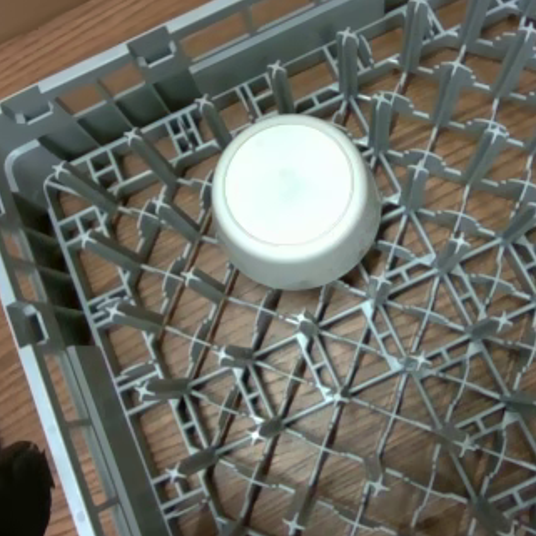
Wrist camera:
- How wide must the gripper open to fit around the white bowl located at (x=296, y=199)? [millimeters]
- about 102 millimeters
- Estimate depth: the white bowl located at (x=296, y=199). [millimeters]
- about 334 millimeters
